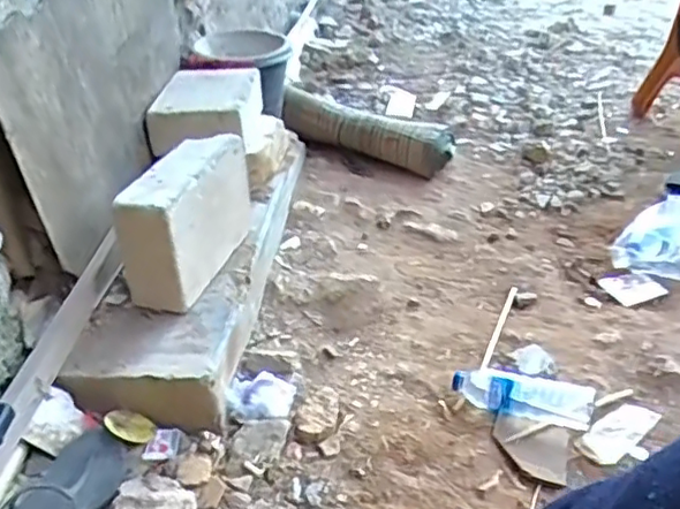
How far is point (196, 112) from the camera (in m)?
1.44
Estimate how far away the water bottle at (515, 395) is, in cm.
106.5
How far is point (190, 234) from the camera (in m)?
1.11
